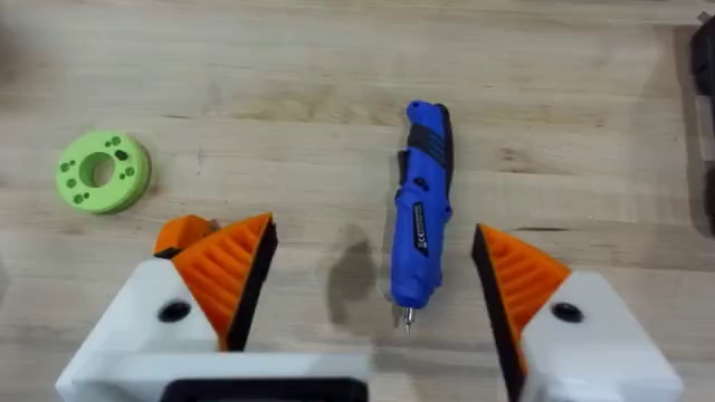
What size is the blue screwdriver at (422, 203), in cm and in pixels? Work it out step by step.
Actual span ≈ 20.2 cm
Edge pixels: (416, 310), (429, 103)
Span in the image = √((429 - 416)² + (310 - 103)²) = 207 px
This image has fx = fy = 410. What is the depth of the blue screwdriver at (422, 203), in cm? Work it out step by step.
Depth = focal length · actual span / span in the image = 410 · 20.2 / 207 = 40.0 cm
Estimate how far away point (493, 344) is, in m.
0.394
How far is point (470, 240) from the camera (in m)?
0.414
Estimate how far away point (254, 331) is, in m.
0.404
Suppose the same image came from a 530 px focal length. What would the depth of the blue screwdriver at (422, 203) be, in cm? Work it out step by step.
Depth = focal length · actual span / span in the image = 530 · 20.2 / 207 = 51.7 cm
